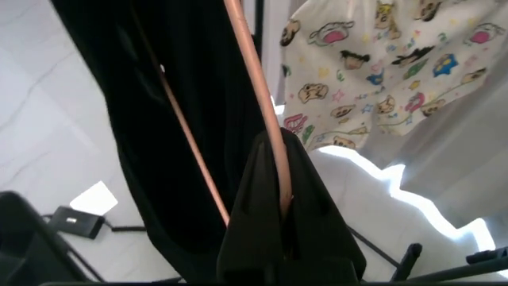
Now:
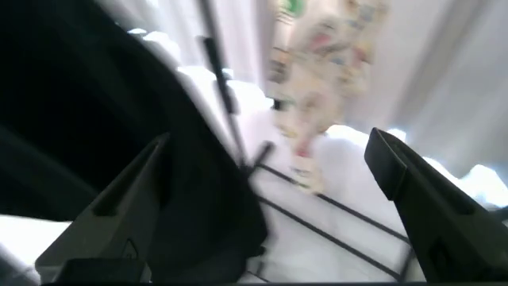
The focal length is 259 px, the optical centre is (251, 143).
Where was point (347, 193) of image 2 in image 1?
[347, 211]
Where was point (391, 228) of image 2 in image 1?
[385, 253]
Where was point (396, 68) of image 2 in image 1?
hidden
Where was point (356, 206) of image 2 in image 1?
[354, 226]
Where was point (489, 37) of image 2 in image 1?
out of view
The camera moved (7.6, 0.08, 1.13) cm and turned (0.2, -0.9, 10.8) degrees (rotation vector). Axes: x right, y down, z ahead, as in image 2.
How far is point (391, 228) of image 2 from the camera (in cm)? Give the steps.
Match in image 1: (385, 253)
Lens distortion: small
With the camera's turn undone = (385, 253) rotated by (-0.2, 0.9, -10.8) degrees = (409, 227)
Shift in x = 409 - 391 = 18 px
Pixels from centre = 409 - 251 = 158 px
Depth = (focal length * move right - pixels from centre * move ahead) / shift = (259 * 7.6 - 158 * 1.13) / 18 = (1968.4 - 178.54) / 18 = 1789.86 / 18 = 99.4 cm
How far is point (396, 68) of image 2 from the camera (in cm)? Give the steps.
Match in image 1: hidden, so can't triangulate
Depth by eye ≈ 84.8 cm
